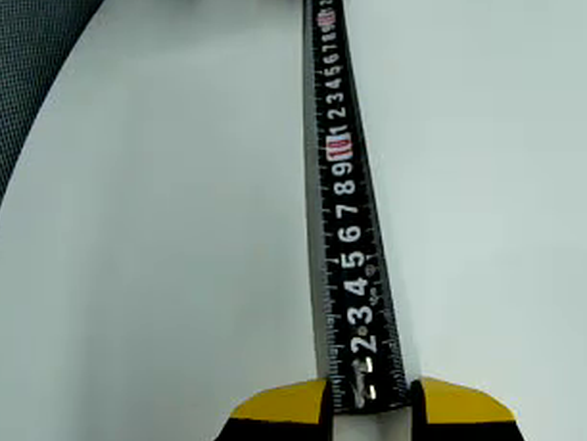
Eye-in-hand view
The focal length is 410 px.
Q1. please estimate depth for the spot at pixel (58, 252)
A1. 169 mm

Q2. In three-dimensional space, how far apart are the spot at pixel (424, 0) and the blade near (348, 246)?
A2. 177 mm

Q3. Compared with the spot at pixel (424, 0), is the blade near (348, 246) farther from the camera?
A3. no

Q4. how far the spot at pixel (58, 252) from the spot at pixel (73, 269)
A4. 14 mm

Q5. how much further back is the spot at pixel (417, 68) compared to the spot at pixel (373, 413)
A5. 77 mm

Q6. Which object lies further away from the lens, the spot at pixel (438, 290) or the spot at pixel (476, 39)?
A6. the spot at pixel (476, 39)

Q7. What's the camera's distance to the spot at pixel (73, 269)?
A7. 164 mm

